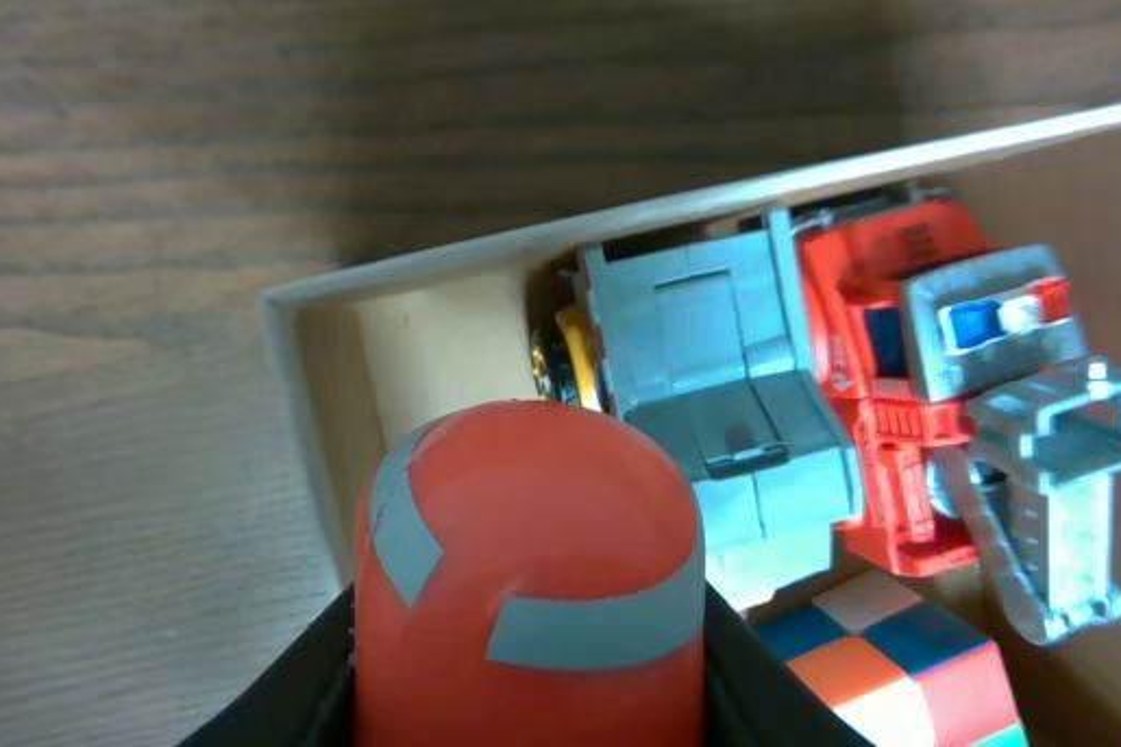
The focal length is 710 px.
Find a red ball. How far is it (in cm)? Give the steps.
Location: (532, 541)
Edge pixels: (358, 573), (701, 573)
Apparent size = 701 - 358 = 343 px
True size ≈ 3.6 cm
Depth = focal length * true size / apparent size = 710 * 3.6 / 343 = 7.5 cm
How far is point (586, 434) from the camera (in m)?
0.080
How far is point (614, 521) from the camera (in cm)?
7.2
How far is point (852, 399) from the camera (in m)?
0.167
